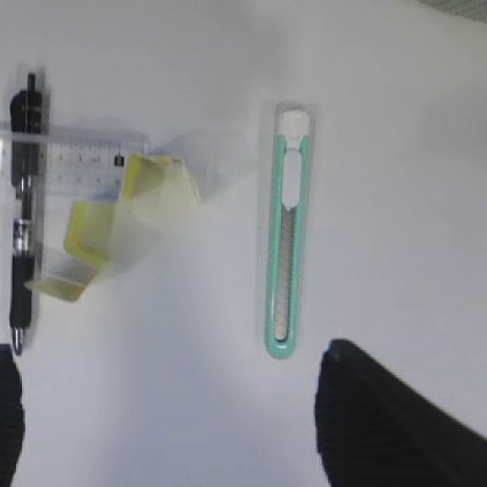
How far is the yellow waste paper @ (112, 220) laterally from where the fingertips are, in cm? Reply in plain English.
Lining my fingers up with the yellow waste paper @ (112, 220) takes a sideways move of 2.6 centimeters left.

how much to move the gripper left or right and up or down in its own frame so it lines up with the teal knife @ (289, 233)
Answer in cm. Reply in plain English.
To center the teal knife @ (289, 233) on the tool axis, the gripper moves 6.7 centimeters right and 4.3 centimeters down.

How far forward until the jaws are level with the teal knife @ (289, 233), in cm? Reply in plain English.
Along where the gripper points, the separation between its tips and the teal knife @ (289, 233) is 16.5 centimeters.

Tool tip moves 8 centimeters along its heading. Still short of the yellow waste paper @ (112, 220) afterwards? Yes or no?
yes

